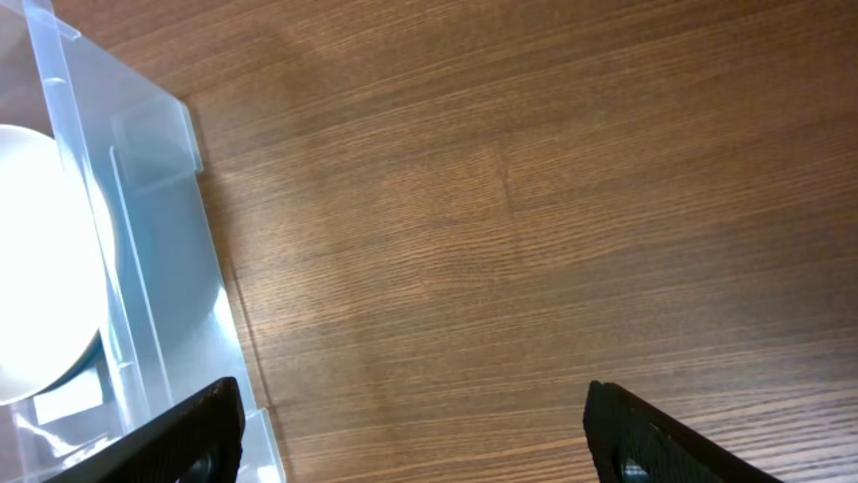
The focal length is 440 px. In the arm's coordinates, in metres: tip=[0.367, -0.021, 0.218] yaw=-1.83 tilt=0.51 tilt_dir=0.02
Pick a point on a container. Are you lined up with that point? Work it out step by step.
Container: pixel (75, 95)
Going straight down, the gripper lands at: (473, 307)
Error right in the picture ≈ -0.215 m
Error up in the picture ≈ 0.122 m
Picture right, in the arm's axes = (cos(yaw), sin(yaw)) = (cos(-1.83), sin(-1.83)) = (-0.256, -0.967)
Picture up, in the arm's axes = (-sin(yaw), cos(yaw)) = (0.967, -0.256)
Move = error right · picture right + error up · picture up = -0.215 · (-0.256, -0.967) + 0.122 · (0.967, -0.256) = (0.173, 0.177) m
Goal = tip + move = (0.367, -0.021) + (0.173, 0.177) = (0.540, 0.156) m
Distance to move = √(0.173² + 0.177²) = 0.248 m
Lined up (within 0.02 m)? 0.248 ≥ 0.02, so no
